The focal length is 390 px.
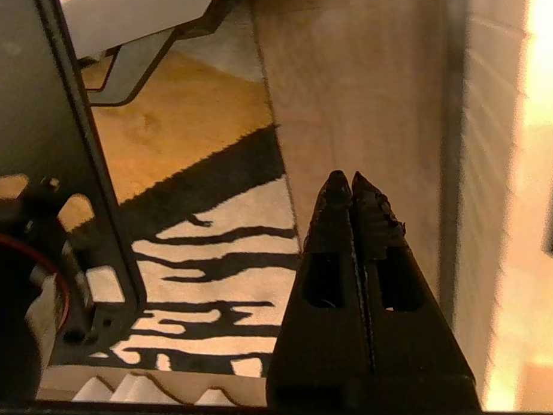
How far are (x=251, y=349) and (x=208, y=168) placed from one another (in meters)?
0.436

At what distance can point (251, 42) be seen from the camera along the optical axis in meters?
0.568

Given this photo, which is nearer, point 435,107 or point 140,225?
point 435,107

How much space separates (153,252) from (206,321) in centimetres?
19.6

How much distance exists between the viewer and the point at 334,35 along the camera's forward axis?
1.760 feet

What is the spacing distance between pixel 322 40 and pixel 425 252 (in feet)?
1.287

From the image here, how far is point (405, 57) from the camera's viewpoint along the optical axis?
52.4 centimetres

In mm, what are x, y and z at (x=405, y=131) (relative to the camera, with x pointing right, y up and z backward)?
(198, 117, -571)

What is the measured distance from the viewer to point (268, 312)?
0.816m

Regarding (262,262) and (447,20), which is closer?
(447,20)

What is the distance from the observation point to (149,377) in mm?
1003

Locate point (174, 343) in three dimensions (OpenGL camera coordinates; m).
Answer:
(-0.234, -0.318, -0.920)

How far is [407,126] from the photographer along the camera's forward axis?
0.568 m

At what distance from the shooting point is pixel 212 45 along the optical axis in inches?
22.95

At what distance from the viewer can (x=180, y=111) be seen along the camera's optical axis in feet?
2.119

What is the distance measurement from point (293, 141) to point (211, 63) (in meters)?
0.171

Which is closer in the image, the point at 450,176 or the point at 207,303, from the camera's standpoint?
the point at 450,176

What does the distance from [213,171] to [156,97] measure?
14.9cm

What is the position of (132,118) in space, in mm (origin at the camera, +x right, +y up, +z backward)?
(-240, 149, -671)

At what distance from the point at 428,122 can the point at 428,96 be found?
0.038 meters

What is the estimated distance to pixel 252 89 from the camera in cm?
60.1
